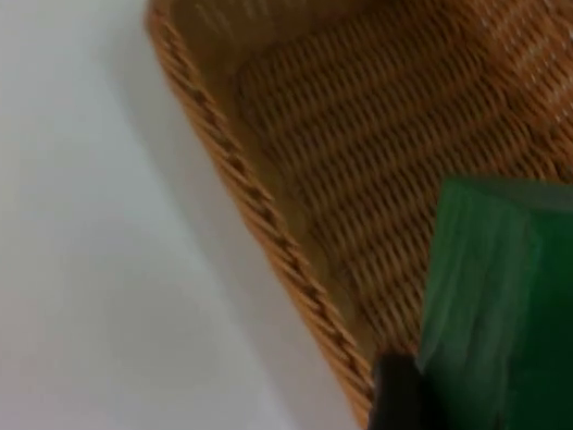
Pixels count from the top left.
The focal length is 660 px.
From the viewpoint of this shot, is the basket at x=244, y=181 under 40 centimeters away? Yes.
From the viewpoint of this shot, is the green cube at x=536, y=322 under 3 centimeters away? No.
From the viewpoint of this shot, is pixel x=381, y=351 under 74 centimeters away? Yes.
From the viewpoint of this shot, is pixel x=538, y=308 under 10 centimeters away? Yes.
